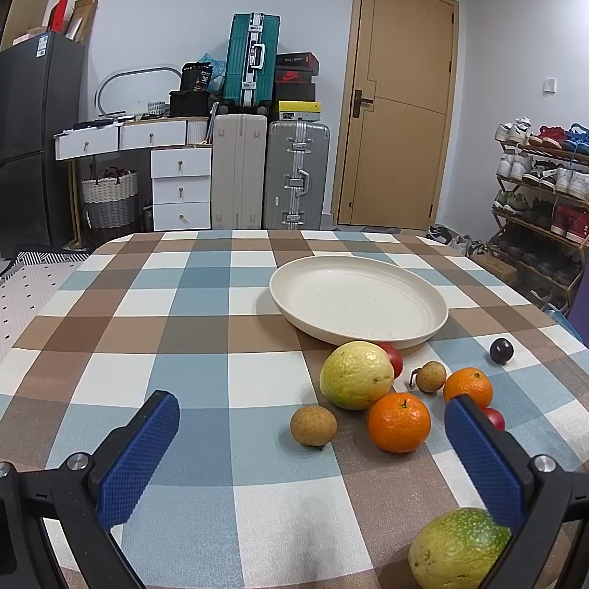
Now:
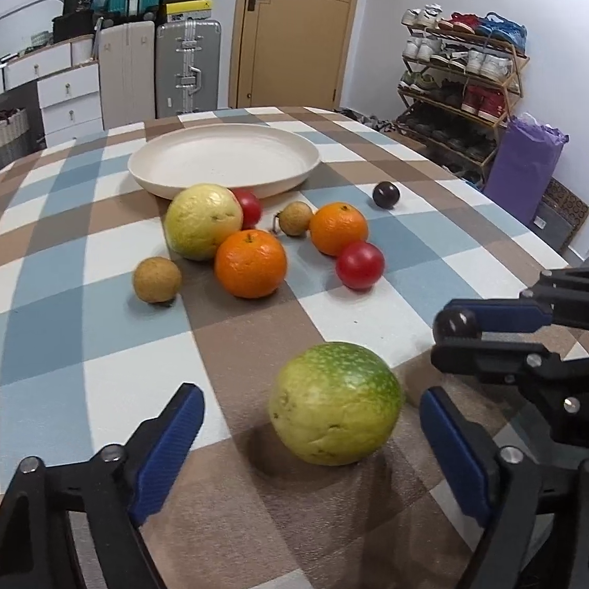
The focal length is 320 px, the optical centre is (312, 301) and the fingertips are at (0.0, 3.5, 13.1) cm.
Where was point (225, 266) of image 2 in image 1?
[380, 426]
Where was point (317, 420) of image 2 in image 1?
[450, 572]
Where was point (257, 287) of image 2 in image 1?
[405, 446]
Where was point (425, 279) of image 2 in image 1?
[531, 436]
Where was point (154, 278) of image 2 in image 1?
[317, 428]
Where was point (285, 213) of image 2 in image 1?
[424, 371]
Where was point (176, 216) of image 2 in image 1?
[339, 371]
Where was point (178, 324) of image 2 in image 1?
[329, 468]
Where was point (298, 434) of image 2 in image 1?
[432, 580]
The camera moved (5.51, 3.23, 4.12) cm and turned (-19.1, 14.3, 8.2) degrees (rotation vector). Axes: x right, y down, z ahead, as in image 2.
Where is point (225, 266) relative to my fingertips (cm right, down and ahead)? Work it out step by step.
In image 1: (380, 426)
Lens distortion: too large to triangulate
Depth ≈ 20.1 cm
Right of the camera = (x − centre x) × depth / focal length = (225 − 312) × 20.1 / 320 = -5.5 cm
Down from the camera = (y − centre y) × depth / focal length = (266 − 301) × 20.1 / 320 = -2.2 cm
From the fingertips = (right, down, depth) − fingertips = (-5.5, -2.2, 20.1) − (0.0, 3.5, 13.1) = (-5.5, -5.7, 7.0) cm
Between the fingers? no
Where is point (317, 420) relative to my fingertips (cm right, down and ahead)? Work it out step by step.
In image 1: (450, 572)
Lens distortion: too large to triangulate
Depth ≈ 11.7 cm
Right of the camera ≈ 0.2 cm
Down from the camera ≈ 4.6 cm
From the fingertips = (right, down, depth) − fingertips = (0.2, 4.6, 11.7) − (0.0, 3.5, 13.1) = (0.2, 1.1, -1.4) cm
Between the fingers? yes
